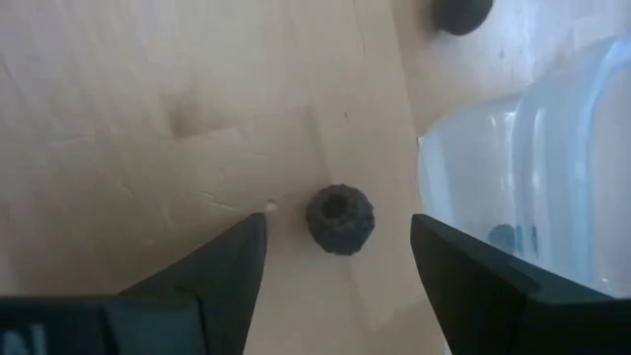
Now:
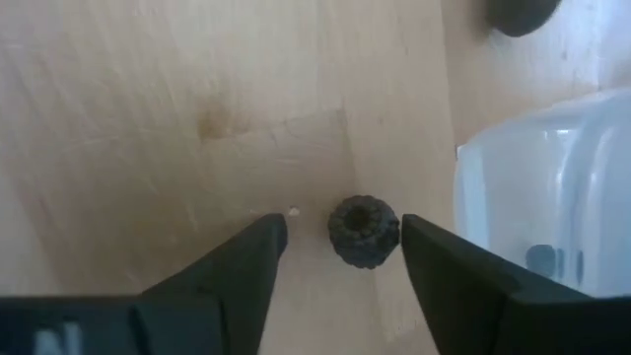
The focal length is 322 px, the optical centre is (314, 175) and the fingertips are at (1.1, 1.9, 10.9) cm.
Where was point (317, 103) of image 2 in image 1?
[286, 99]
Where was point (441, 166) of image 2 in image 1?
[401, 155]
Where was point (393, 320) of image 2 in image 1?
[374, 308]
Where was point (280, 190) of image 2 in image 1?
[255, 184]
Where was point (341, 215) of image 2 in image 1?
[318, 205]
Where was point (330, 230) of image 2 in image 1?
[308, 220]
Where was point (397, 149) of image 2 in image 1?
[361, 141]
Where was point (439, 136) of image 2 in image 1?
[399, 128]
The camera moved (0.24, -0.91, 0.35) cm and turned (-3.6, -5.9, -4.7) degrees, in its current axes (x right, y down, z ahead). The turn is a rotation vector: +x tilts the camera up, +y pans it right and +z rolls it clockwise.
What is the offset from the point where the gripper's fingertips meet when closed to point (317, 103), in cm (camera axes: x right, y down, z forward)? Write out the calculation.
In image 1: (286, 99)
Lens distortion: small
With the camera's turn undone = (286, 99) rotated by (3.6, 5.9, 4.7) degrees = (326, 77)
Shift in y = 77 − 103 = -26 px
Pixels from centre = 77 − 175 = -98 px
Depth = (focal length × move down − pixels from centre × move ahead) / shift = (322 × (-0.91) − (-98) × 0.35) / (-26) = (-293.02 − (-34.3)) / (-26) = -258.72 / (-26) = 10.0 cm
Right of the camera = (x − centre x) × depth / focal length = (317 − 314) × 10.0 / 322 = 0.1 cm
Down from the camera = (y − centre y) × depth / focal length = (103 − 175) × 10.0 / 322 = -2.2 cm
Offset = (right, down, depth) − fingertips = (0.1, -2.2, 10.0) − (1.1, 1.9, 10.9) = (-1.0, -4.1, -0.9) cm
Between the fingers? no
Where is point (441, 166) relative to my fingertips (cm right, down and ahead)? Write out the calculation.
In image 1: (401, 155)
Lens distortion: small
With the camera's turn undone = (401, 155) rotated by (3.6, 5.9, 4.7) degrees = (441, 142)
Shift in y = 142 − 166 = -24 px
Pixels from centre = 142 − 175 = -33 px
Depth = (focal length × move down − pixels from centre × move ahead) / shift = (322 × (-0.91) − (-33) × 0.35) / (-24) = (-293.02 − (-11.55)) / (-24) = -281.47 / (-24) = 11.7 cm
Right of the camera = (x − centre x) × depth / focal length = (441 − 314) × 11.7 / 322 = 4.6 cm
Down from the camera = (y − centre y) × depth / focal length = (166 − 175) × 11.7 / 322 = -0.3 cm
Offset = (right, down, depth) − fingertips = (4.6, -0.3, 11.7) − (1.1, 1.9, 10.9) = (3.5, -2.2, 0.8) cm
Between the fingers? no
